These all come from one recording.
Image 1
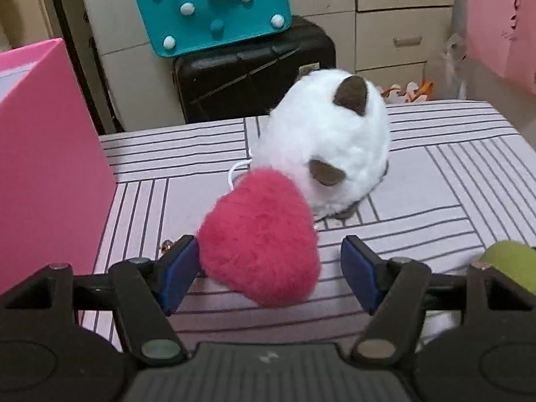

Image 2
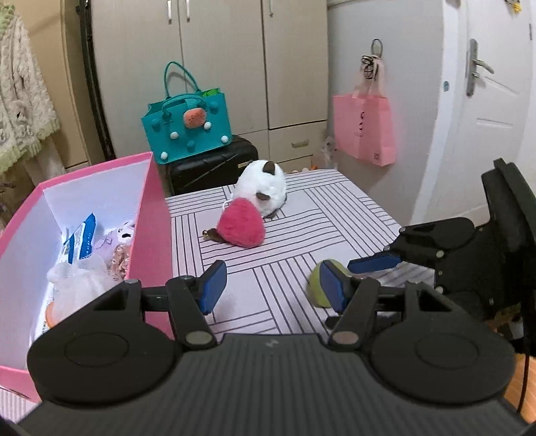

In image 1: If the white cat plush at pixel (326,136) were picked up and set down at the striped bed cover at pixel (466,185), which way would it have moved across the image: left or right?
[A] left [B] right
[B] right
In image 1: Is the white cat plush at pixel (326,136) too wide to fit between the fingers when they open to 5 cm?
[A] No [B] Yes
[B] Yes
